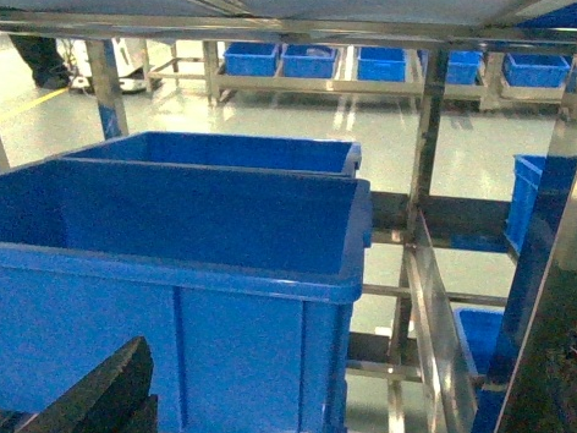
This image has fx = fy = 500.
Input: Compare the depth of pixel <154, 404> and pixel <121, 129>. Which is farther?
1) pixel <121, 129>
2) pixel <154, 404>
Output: 1
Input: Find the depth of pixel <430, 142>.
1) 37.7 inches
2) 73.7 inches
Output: 1
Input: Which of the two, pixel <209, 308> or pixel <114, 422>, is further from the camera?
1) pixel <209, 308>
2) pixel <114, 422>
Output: 1
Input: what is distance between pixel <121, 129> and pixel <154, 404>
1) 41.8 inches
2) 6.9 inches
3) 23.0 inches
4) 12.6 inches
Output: 1
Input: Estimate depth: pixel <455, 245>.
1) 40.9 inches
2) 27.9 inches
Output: 1
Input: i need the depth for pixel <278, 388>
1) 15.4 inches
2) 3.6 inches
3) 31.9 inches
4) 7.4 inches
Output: 1
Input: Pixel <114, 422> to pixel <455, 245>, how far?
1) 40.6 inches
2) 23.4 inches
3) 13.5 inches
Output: 1
